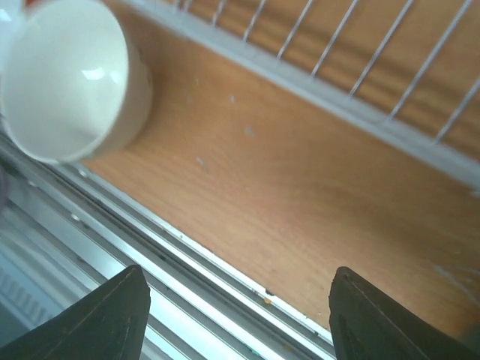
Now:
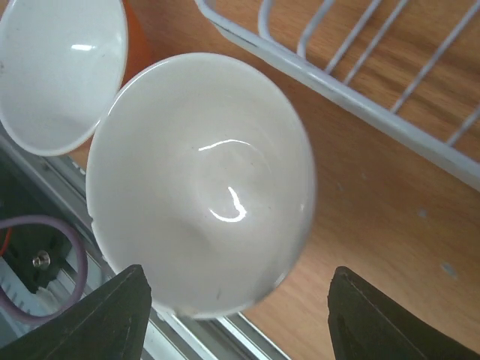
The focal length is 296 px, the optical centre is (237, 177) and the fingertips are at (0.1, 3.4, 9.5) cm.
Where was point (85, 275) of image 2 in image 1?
[8, 193]
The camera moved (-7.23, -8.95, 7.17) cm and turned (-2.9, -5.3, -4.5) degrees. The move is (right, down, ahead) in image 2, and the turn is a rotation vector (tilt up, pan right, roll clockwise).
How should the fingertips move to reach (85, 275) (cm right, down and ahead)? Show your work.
Match in image 1: (8, 193)
Lens distortion: small
Without the rotation = (8, 193) rotated by (2.9, 5.3, 4.5) degrees = (49, 162)
Disparity in y = 162 − 275 = -113 px
Pixels from centre = 162 − 177 = -15 px
Depth = (focal length × move down − pixels from centre × move ahead) ÷ disparity = (296 × (-8.95) − (-15) × 7.17) ÷ (-113) = (-2649.2 − (-107.55)) ÷ (-113) = -2541.65 ÷ (-113) = 22.5 cm
Right of the camera ≈ -11.7 cm
Down from the camera ≈ 7.5 cm
From the fingertips = (right, down, depth) − fingertips = (-11.7, 7.5, 22.5) − (0.1, 3.4, 9.5) = (-11.8, 4.1, 13.0) cm
Would the fingertips close on that exact spot? no
